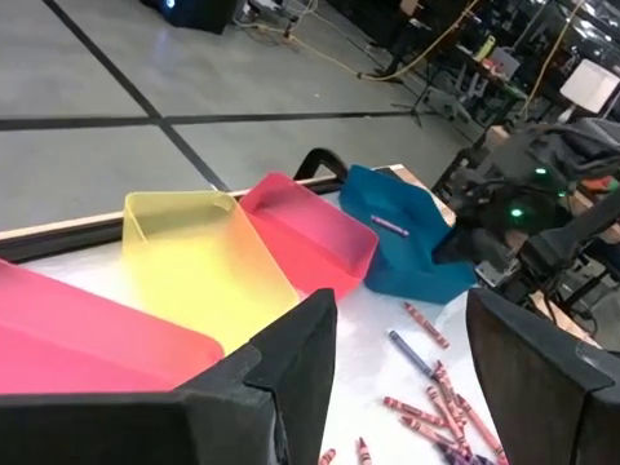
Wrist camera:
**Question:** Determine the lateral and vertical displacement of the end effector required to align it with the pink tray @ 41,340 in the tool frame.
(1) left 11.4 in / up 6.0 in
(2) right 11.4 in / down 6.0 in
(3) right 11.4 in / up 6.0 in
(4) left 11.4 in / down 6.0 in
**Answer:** 4

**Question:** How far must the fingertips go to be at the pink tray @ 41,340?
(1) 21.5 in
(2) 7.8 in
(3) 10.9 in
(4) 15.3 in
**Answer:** 4

